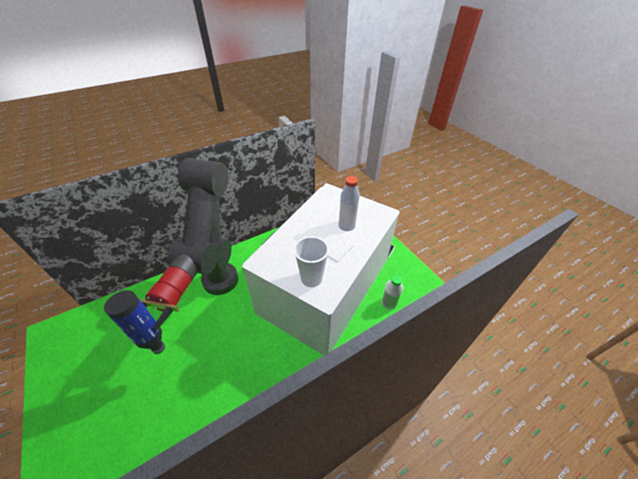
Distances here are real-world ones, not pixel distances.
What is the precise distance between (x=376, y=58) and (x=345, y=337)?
2092mm

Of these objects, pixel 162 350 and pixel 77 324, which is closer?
pixel 162 350

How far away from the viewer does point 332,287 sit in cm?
74.5

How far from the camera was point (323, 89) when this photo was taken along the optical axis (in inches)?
96.83

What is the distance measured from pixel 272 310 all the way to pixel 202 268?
220 mm

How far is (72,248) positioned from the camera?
3.905 ft

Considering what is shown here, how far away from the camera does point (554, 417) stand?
4.684 feet

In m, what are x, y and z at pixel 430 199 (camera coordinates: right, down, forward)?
(0.899, -0.319, 2.505)

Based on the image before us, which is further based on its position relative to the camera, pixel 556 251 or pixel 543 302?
pixel 556 251

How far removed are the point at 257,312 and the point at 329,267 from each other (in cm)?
29.5

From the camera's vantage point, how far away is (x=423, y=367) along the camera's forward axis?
2.698ft

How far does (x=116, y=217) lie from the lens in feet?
3.943

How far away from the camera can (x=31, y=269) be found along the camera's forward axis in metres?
1.981

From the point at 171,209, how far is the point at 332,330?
0.914 metres

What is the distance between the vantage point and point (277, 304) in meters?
0.812

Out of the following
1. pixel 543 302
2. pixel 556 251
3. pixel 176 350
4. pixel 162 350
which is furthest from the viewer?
pixel 556 251

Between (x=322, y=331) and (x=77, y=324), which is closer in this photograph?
(x=322, y=331)

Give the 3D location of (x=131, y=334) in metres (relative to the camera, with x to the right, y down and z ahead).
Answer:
(-0.389, 0.197, 0.645)

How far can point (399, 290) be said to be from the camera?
0.899m

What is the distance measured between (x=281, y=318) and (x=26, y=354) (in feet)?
2.329

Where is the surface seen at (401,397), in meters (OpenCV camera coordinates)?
(0.259, 0.497, 0.973)

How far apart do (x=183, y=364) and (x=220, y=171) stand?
529 millimetres

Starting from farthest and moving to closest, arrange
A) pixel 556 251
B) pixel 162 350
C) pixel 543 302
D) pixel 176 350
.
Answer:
pixel 556 251 > pixel 543 302 > pixel 176 350 > pixel 162 350
